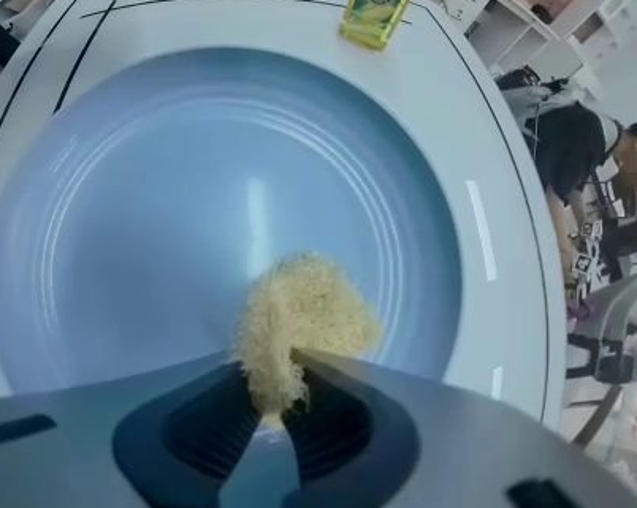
(1) Where in the image do you see a blue plate, and how far from the camera (in centimetres)?
Solution: (x=146, y=211), 10.9 cm
(2) So how far away from us is the yellow sponge in this picture in centimetres?
Solution: about 11.5 cm
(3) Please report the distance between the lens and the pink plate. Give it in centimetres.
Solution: I'd need a view that shows the pink plate, and this one doesn't.
